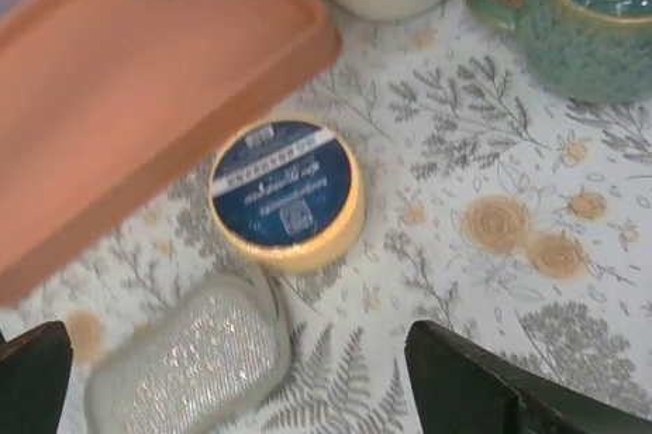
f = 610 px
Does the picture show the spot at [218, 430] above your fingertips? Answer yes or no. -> No.
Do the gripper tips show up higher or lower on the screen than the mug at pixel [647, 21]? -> In the photo, the gripper tips appear lower than the mug at pixel [647, 21].
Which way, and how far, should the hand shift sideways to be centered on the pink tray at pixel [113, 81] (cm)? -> It comes to 10.7 centimetres to the left.
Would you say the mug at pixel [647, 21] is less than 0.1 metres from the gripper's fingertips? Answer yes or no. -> no
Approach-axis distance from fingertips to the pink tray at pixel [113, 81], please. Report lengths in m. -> 0.361 metres ahead.
